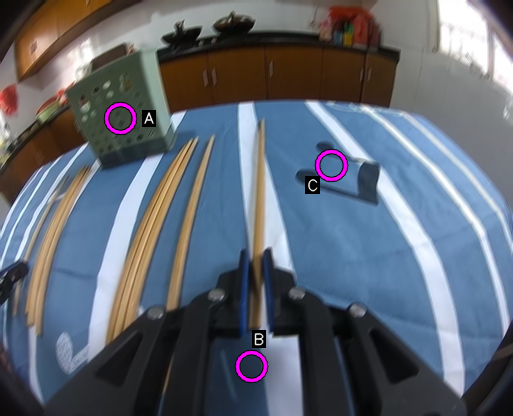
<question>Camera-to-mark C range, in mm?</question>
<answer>Mark C sits about 197 mm away.</answer>
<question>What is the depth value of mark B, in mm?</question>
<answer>I'd say 85 mm.</answer>
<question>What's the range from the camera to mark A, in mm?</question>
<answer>I'd estimate 185 mm.</answer>
